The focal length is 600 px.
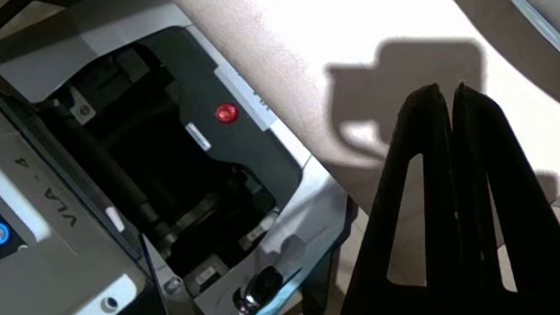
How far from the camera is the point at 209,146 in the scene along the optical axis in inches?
33.88

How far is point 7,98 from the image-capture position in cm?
50.8

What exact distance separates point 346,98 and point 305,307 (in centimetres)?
65.8

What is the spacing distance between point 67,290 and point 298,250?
0.480 m

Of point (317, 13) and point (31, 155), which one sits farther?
point (31, 155)

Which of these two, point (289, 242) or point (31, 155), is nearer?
point (31, 155)

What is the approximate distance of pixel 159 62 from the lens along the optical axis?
864mm

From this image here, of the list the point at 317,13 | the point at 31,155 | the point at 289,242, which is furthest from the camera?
the point at 289,242

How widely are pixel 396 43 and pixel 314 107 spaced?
4.9 centimetres

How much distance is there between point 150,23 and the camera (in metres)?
0.839

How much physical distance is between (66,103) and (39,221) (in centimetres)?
51.3

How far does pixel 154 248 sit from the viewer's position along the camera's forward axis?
1.723ft

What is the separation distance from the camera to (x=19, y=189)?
0.439 meters

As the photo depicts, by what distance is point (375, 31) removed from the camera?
272 millimetres

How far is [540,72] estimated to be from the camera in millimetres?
260

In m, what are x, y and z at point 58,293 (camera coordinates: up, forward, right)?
(-0.081, 0.399, -0.128)

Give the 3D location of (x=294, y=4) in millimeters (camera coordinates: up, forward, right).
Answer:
(71, 277, 8)

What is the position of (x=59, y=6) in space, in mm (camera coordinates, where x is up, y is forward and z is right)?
(211, 891, -294)

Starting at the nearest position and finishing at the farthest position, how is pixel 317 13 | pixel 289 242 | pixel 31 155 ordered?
pixel 317 13
pixel 31 155
pixel 289 242

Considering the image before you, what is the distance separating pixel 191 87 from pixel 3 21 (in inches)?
11.13

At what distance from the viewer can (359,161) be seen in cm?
28.6

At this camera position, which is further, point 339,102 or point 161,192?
point 161,192
